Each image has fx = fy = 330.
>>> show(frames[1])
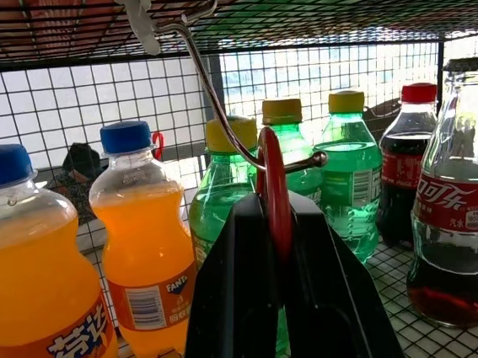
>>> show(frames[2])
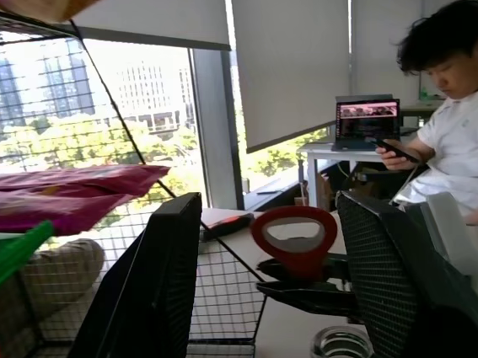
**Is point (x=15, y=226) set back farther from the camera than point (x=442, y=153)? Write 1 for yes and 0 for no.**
0

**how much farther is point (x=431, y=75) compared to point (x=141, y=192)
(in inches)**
27.0 inches.

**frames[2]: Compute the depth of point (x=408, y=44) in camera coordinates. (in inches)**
35.6 inches.

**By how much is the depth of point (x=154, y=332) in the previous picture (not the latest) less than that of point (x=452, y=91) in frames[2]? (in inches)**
27.7 inches.

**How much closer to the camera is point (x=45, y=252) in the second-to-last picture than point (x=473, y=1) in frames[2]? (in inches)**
27.5 inches.

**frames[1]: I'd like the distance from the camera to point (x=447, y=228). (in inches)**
8.9 inches.

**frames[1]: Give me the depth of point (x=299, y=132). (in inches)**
10.5 inches.

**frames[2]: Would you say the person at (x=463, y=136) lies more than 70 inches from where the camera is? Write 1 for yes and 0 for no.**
0

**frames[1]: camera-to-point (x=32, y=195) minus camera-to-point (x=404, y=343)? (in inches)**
-1.9 inches.

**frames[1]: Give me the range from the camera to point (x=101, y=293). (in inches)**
8.3 inches.

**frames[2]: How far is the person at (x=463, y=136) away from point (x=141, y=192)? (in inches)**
38.7 inches.

